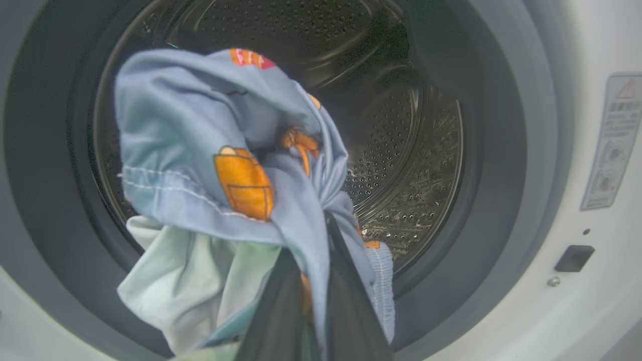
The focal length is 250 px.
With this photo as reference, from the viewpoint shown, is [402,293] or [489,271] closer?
[489,271]

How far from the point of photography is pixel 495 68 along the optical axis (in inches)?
4.19

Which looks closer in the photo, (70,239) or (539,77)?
(539,77)

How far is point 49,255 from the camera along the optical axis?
0.453ft

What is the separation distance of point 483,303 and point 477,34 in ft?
0.532

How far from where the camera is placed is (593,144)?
4.64 inches

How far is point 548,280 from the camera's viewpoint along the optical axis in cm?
16.0

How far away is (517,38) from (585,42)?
0.118 feet

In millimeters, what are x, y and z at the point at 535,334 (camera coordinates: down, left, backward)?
(127, -170, -183)

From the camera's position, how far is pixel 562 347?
0.176 metres

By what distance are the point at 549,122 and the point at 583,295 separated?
0.153 meters

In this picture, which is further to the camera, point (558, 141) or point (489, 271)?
point (489, 271)

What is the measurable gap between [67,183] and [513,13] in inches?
10.26

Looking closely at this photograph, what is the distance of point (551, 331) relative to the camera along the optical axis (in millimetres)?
179

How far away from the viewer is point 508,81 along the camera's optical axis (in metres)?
0.106

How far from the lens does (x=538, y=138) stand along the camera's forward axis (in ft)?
0.365

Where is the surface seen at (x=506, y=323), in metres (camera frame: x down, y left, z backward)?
(0.112, -0.140, -0.177)
